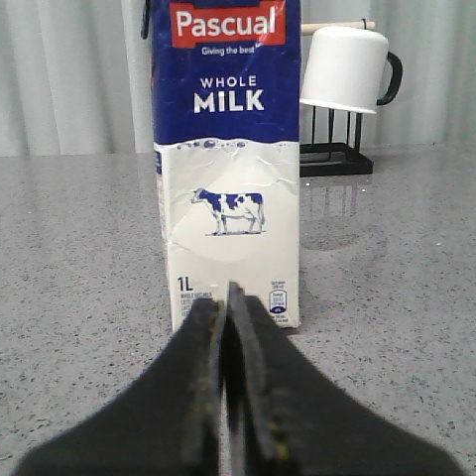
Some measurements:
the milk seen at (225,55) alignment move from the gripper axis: 3 millimetres to the right; 62 millimetres up.
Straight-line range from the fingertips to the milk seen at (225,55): 167 millimetres.
